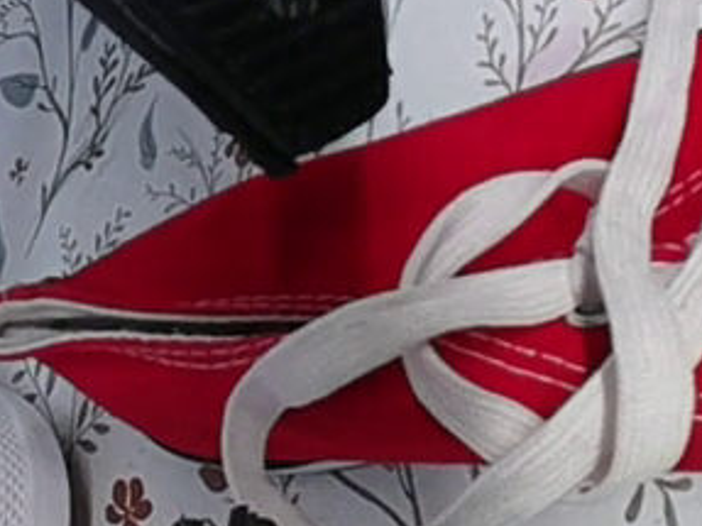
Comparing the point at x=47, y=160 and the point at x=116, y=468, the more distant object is the point at x=47, y=160.
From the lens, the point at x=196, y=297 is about 0.157 meters away.
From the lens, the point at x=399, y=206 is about 0.155 meters away.
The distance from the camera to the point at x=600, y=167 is 0.123 meters.
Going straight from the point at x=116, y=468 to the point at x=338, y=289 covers 0.101 meters.
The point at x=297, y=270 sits 0.157 meters from the camera.
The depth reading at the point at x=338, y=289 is 0.154 meters.
